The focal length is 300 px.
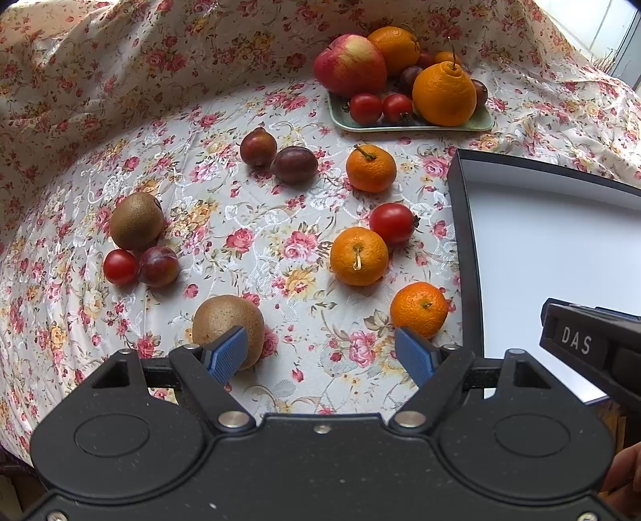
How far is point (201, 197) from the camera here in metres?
0.270

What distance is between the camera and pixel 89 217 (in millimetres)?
279

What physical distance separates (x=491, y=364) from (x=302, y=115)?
303 millimetres

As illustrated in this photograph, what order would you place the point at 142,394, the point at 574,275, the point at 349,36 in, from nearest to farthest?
the point at 142,394 → the point at 574,275 → the point at 349,36

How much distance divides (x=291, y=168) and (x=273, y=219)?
4.7cm

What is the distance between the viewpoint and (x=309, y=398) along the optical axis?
7.88 inches

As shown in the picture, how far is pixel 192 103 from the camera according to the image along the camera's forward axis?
0.332 metres

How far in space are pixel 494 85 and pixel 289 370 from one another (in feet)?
1.402

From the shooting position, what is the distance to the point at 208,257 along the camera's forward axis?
0.807 ft

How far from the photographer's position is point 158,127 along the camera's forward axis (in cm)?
32.0

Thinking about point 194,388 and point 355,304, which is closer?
point 194,388

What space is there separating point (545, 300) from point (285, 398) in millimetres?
229

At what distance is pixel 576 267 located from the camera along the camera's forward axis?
0.211 meters

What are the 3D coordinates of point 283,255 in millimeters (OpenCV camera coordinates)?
(-32, -5, 241)

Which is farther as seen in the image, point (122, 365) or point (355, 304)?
point (355, 304)

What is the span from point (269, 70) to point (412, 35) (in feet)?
0.610

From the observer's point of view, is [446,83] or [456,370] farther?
[446,83]

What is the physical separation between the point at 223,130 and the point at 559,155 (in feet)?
1.286

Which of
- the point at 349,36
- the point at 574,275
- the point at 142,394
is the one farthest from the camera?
the point at 349,36

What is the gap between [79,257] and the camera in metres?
0.260

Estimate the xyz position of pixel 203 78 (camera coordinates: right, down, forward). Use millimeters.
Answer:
(-160, -244, 322)

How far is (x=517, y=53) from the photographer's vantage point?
1.015 ft

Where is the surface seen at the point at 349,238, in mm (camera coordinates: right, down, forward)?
(18, -16, 209)
